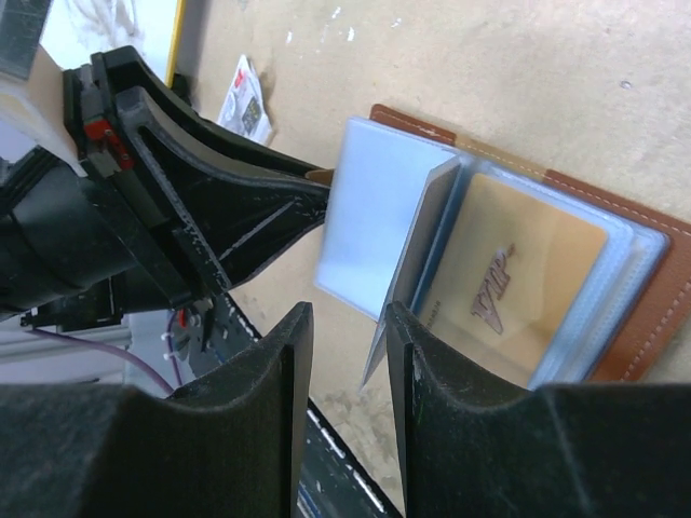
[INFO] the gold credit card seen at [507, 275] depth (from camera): 15.5 cm
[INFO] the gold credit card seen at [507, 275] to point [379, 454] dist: 14.2 cm
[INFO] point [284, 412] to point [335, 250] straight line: 14.0 cm
